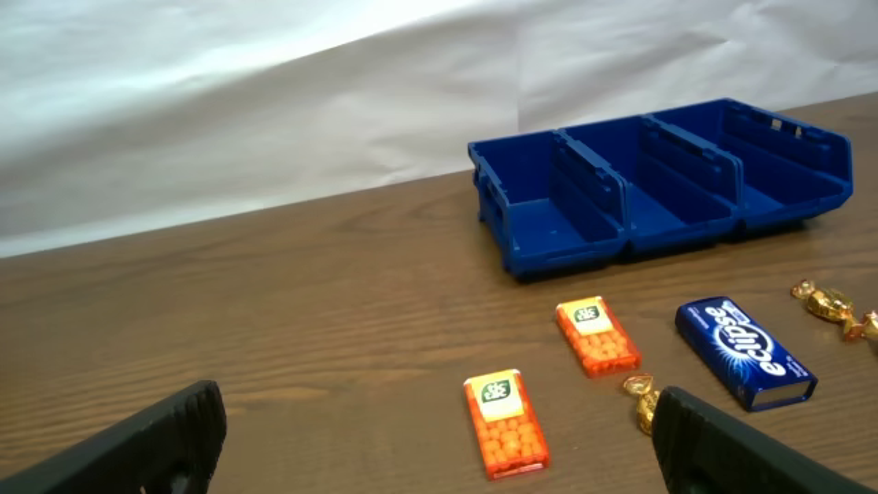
The sideways and vertical offset from the gripper's axis to the orange box at column 513, row 448 is 4.1 cm right and 13.9 cm down.
The gold-wrapped candy at column 638, row 383 lies to the gripper's right.
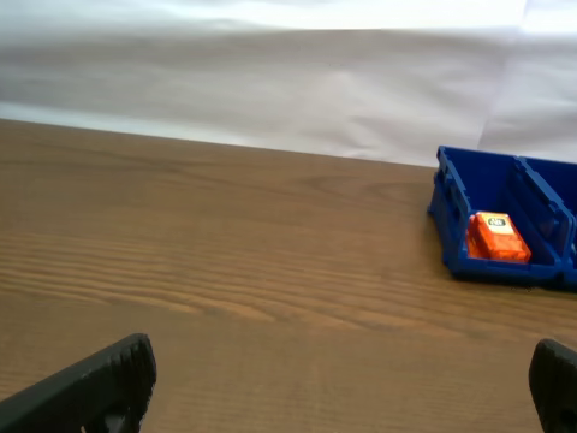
The orange candy lies to the gripper's right.
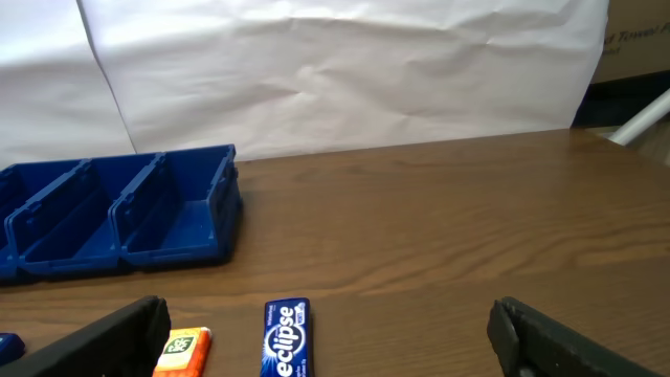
The blue pack at column 287, row 335 lies to the gripper's left.
